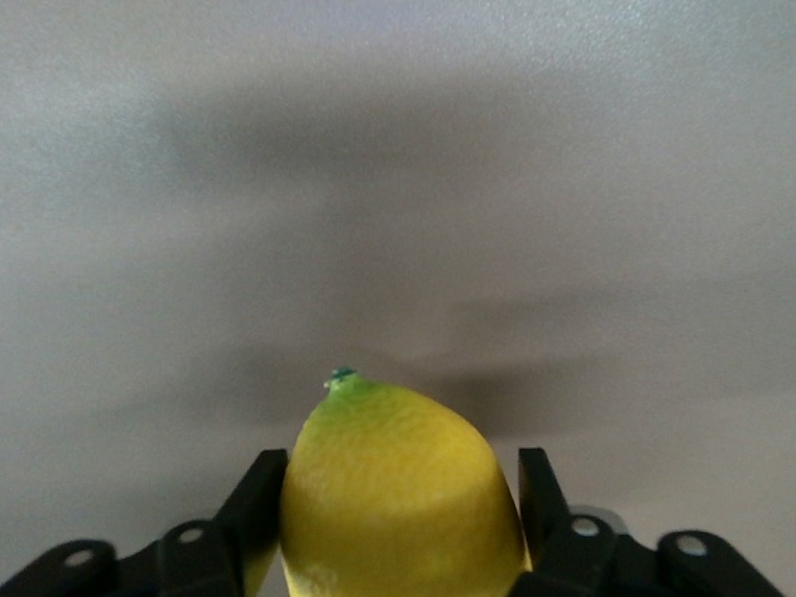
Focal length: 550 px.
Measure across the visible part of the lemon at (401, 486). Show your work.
Physical span ≈ 5.5 cm
Edges: (282, 486), (507, 486)
Span in the image = 507 - 282 = 225 px
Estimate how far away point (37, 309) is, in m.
0.190
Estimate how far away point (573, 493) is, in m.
0.202
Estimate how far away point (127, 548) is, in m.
0.227
